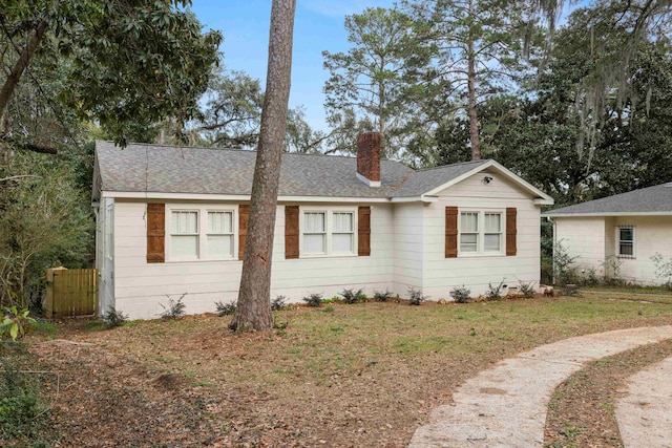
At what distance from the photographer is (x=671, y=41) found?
38.8ft

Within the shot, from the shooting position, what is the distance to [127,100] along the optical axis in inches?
304

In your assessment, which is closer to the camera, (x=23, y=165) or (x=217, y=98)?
(x=23, y=165)

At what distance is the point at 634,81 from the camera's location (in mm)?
20438

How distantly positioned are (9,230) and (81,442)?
24.4 feet

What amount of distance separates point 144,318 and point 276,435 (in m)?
7.20

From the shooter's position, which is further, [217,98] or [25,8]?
[217,98]

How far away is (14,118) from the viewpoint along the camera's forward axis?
36.5ft

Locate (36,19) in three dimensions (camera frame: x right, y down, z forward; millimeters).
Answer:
(-3839, -2622, 6258)

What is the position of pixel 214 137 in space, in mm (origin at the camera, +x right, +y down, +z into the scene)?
(-7268, -5160, 29281)

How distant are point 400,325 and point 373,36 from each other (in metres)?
24.0

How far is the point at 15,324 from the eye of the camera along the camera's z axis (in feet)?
11.2

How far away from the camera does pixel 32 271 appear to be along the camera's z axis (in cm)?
1256

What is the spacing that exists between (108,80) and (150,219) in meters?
4.04

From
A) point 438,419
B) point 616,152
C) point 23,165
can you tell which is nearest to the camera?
point 438,419

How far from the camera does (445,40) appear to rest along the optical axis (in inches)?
936

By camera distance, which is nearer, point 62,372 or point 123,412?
point 123,412

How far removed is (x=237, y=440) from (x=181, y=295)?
7.24 meters

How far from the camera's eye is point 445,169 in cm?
1393

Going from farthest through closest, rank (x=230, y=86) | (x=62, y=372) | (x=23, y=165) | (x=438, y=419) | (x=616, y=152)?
1. (x=230, y=86)
2. (x=616, y=152)
3. (x=23, y=165)
4. (x=62, y=372)
5. (x=438, y=419)

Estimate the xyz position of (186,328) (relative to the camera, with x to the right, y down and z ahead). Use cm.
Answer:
(-287, 201, 938)

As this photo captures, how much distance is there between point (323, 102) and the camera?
30.5 metres

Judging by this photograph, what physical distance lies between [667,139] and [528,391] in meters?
20.6
